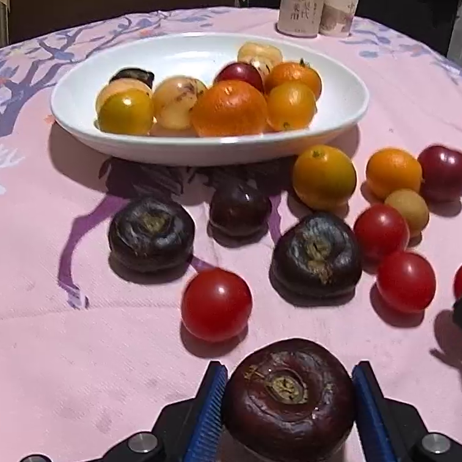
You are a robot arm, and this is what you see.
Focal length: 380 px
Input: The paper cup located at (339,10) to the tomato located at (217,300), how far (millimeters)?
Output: approximately 563 millimeters
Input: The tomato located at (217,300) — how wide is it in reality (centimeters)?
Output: approximately 2.8 centimeters
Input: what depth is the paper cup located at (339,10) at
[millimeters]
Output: approximately 482 millimeters
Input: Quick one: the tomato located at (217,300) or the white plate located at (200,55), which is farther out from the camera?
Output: the white plate
